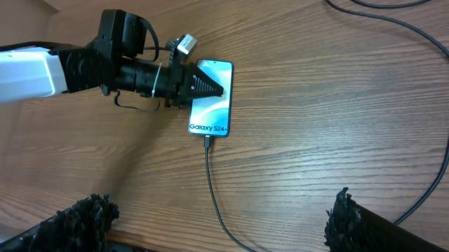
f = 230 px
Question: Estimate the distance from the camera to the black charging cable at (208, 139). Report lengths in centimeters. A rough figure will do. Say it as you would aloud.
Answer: Forty-four centimetres.

